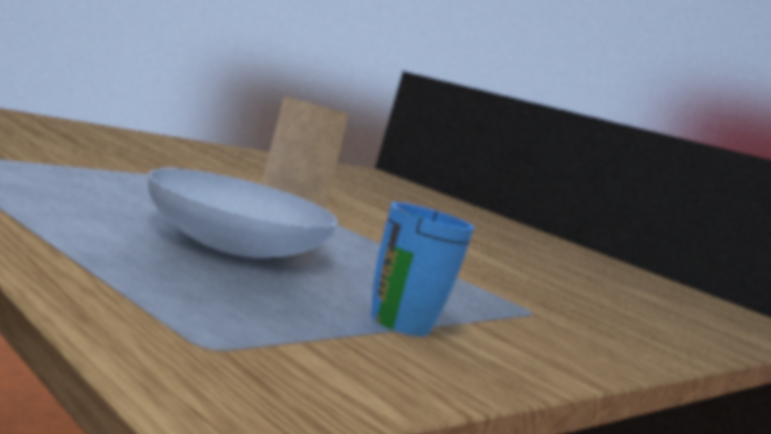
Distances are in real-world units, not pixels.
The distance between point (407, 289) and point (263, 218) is 248 mm.
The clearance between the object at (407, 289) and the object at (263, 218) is 70 mm.
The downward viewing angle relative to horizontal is 9 deg.
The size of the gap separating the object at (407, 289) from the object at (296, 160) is 208 mm.
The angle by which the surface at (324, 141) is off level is 60 deg.
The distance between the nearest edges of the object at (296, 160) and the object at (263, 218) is 34 mm.
